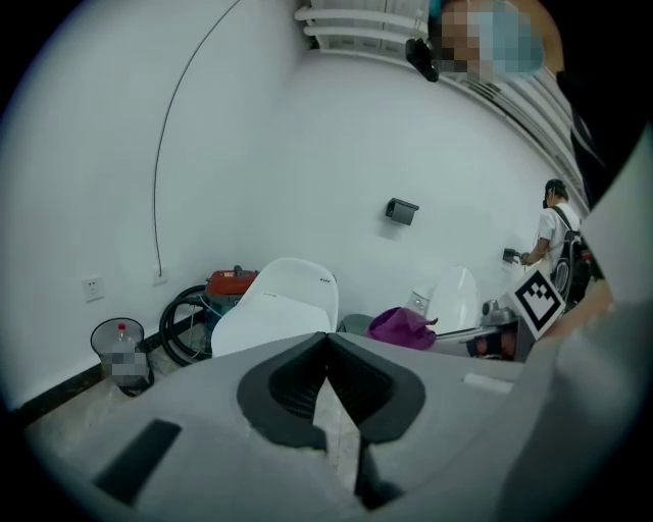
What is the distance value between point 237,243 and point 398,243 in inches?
46.95

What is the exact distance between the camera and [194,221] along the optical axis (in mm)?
682

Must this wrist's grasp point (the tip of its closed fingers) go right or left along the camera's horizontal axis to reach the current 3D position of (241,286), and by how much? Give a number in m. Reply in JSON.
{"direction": "left", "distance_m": 0.470}

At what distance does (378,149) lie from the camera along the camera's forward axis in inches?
35.85

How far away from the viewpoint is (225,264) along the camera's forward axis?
106.4 cm

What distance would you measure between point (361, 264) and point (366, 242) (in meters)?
0.155

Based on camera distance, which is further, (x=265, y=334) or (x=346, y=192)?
(x=346, y=192)

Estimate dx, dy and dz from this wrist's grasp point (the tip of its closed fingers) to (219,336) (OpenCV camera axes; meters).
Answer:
(-0.315, 0.175, 0.256)

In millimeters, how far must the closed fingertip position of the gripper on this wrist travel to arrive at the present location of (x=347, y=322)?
899

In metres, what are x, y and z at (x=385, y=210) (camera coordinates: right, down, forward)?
(0.393, -0.319, 0.959)

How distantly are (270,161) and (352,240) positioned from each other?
2.768ft

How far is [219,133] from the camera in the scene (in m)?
0.612

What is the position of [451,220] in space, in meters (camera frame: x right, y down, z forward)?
(0.895, -0.270, 0.903)

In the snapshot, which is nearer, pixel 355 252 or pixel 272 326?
pixel 272 326

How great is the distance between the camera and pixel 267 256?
43.10 inches

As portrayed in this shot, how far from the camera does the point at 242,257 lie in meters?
1.121

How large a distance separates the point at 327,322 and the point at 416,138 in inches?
53.11

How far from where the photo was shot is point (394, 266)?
0.997 m

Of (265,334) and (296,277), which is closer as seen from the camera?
(265,334)

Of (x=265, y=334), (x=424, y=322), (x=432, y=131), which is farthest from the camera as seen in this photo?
(x=432, y=131)

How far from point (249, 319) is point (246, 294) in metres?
0.175

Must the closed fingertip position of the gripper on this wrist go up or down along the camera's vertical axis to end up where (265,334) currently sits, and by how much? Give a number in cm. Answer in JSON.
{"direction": "down", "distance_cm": 18.7}

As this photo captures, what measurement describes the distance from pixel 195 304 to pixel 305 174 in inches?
42.18

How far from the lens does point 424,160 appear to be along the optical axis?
0.876 meters

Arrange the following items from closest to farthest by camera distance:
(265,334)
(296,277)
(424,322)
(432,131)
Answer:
(424,322), (265,334), (296,277), (432,131)

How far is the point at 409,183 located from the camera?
2.997 feet

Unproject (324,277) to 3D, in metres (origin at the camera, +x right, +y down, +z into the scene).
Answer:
(-0.004, 0.093, 0.735)
